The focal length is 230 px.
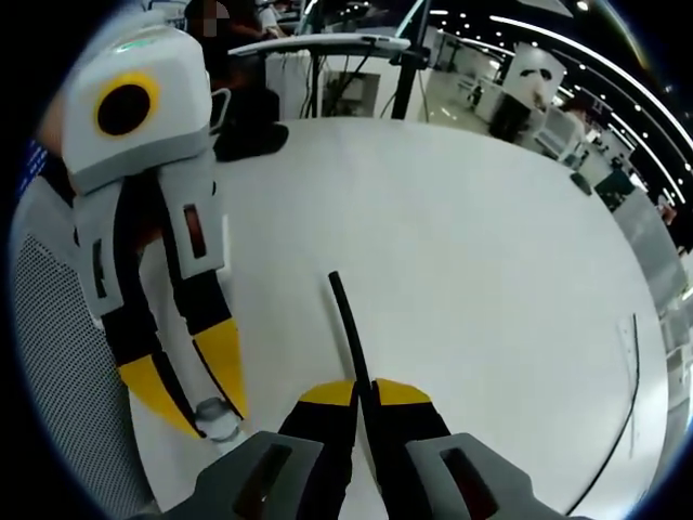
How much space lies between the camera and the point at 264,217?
0.600 feet

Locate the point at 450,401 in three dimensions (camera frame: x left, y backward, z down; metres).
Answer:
(-0.061, -0.123, 0.086)

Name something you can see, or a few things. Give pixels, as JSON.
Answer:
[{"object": "short black cable", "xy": [343, 314]}]

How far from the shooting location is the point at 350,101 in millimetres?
1833

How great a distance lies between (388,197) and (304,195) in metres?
0.079

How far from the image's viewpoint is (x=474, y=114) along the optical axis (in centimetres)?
293.6

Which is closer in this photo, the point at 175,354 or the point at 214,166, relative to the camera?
the point at 175,354

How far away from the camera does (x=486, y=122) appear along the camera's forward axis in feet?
8.920

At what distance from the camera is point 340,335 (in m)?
0.140

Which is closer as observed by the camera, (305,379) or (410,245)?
(305,379)

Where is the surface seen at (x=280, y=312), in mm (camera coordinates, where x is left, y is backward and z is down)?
(50, -143, 28)

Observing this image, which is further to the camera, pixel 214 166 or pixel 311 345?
pixel 214 166

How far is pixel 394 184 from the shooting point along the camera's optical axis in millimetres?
226

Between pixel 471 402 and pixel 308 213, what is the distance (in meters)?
0.194

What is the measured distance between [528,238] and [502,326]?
5.39 inches

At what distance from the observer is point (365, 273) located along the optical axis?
0.543 ft

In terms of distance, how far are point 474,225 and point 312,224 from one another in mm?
160

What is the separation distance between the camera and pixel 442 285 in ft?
0.552
